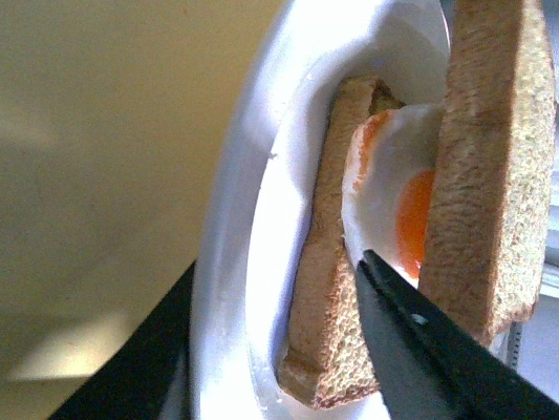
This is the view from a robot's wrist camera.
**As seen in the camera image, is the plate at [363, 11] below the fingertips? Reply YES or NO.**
NO.

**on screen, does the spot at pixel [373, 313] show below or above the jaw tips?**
In the image, the spot at pixel [373, 313] is below the jaw tips.

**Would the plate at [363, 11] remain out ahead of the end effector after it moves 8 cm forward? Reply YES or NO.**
NO

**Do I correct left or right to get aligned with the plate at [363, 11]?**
Confirmed: right.

